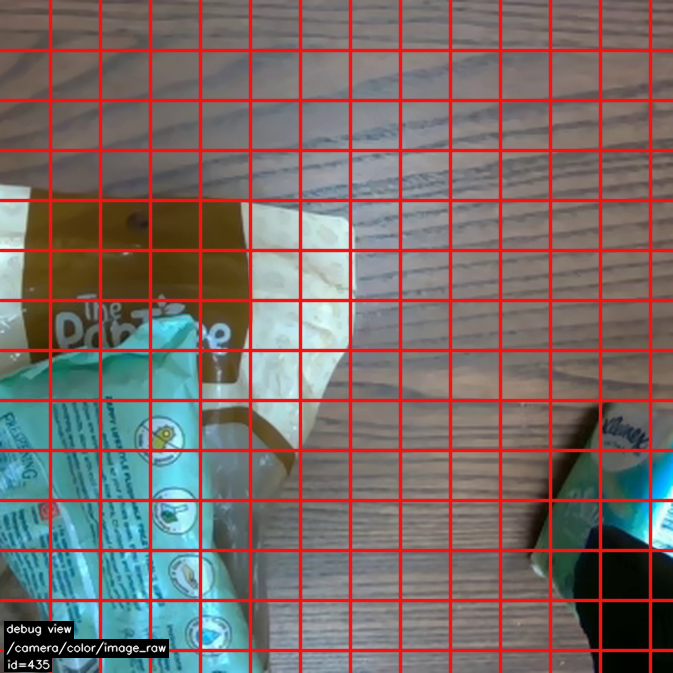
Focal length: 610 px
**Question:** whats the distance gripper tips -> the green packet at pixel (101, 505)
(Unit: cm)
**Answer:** Straight-line range from the fingertips to the green packet at pixel (101, 505): 8.1 centimetres.

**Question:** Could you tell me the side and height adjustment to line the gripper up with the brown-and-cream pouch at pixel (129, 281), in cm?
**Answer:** To aim the arm at the brown-and-cream pouch at pixel (129, 281), jog it 4.5 centimetres left and 0.6 centimetres up.

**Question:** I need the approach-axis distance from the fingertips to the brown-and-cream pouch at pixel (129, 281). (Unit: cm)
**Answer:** The brown-and-cream pouch at pixel (129, 281) lies ahead of the gripper tips, along the gripper axis, by 10.2 centimetres.

